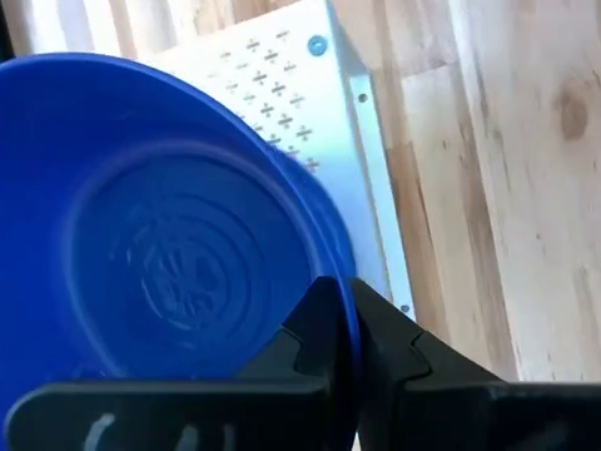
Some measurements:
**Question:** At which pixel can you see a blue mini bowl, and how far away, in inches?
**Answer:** [107, 252], 5.9 inches

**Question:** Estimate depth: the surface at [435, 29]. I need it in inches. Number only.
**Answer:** 12.4

